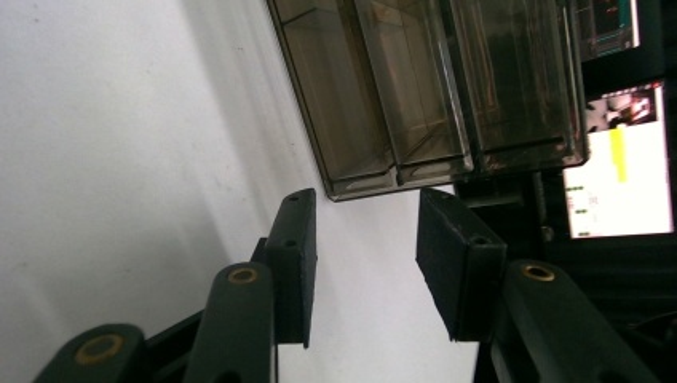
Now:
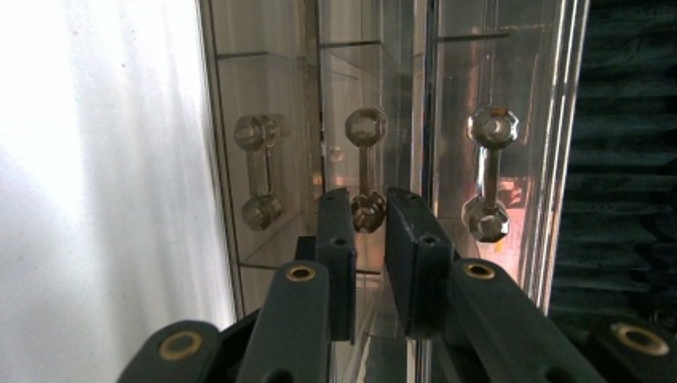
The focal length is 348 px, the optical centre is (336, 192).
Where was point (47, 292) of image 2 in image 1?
out of view
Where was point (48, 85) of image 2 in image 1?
out of view
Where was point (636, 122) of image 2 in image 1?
out of view
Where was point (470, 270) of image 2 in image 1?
on the gripper
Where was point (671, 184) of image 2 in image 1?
out of view
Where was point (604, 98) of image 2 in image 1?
out of view
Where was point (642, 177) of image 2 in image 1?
out of view
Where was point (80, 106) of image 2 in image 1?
out of view
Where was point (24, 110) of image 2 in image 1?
out of view
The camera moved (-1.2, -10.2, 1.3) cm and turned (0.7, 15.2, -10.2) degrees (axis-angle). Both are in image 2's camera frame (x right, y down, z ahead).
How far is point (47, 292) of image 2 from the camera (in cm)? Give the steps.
Same point in image 1: out of view, so can't triangulate
Estimated depth: about 6.6 cm
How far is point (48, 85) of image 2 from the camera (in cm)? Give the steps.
Same point in image 1: out of view, so can't triangulate
Estimated depth: about 6.4 cm
